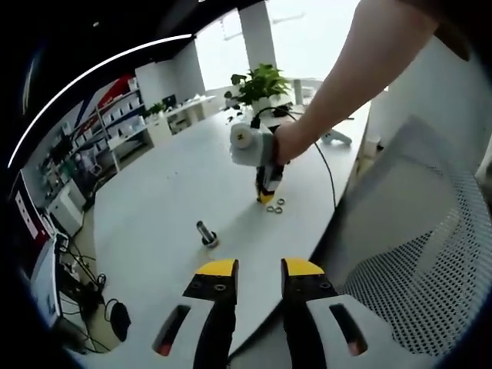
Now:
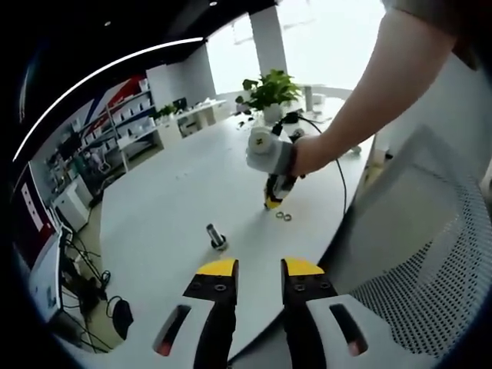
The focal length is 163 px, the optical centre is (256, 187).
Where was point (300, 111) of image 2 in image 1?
[290, 104]
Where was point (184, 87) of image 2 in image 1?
[173, 84]
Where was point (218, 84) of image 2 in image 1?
[207, 81]
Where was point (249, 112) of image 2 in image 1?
[238, 107]
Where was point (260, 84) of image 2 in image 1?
[248, 78]
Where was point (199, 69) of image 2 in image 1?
[188, 66]
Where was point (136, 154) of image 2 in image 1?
[127, 154]
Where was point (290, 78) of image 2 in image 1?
[279, 71]
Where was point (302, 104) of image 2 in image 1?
[291, 98]
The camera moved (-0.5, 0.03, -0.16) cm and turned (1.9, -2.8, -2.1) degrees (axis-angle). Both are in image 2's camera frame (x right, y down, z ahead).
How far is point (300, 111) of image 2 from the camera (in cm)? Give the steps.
In image 1: (290, 104)
Lens distortion: too large to triangulate
Depth by eye ~ 111.1 cm
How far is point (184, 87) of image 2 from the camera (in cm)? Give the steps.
In image 1: (173, 84)
Lens distortion: too large to triangulate
Depth by eye ~ 461.5 cm
